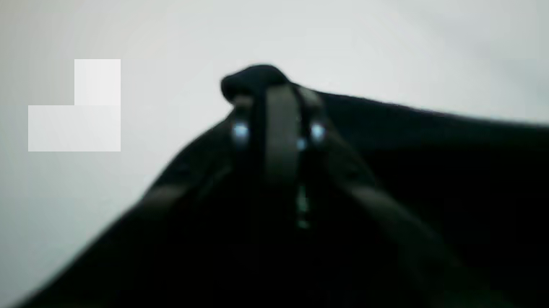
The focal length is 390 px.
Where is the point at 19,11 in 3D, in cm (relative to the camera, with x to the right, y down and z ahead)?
(-19.0, -10.6, 28.4)

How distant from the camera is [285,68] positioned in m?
0.252

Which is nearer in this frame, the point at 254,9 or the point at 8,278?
the point at 8,278

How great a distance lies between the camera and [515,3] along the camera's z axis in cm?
26.4

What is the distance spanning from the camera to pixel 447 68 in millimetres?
246

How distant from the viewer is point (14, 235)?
0.679 feet

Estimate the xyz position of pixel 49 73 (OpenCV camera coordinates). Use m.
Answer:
(-0.150, -0.054, 0.257)

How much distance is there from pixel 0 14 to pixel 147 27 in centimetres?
11.7

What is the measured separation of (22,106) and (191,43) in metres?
0.115

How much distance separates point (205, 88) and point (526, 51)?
206mm

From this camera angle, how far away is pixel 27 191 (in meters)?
0.218

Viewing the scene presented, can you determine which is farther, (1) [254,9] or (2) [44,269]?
(1) [254,9]

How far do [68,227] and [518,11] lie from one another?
31.0cm

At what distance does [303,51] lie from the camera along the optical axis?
257 millimetres

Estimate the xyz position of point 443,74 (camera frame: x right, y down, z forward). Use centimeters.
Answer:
(10.6, -5.0, 24.5)

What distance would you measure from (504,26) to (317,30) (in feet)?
0.404

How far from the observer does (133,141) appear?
9.09 inches

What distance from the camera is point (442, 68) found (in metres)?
0.247

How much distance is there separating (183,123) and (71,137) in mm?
68

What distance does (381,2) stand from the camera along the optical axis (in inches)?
10.64
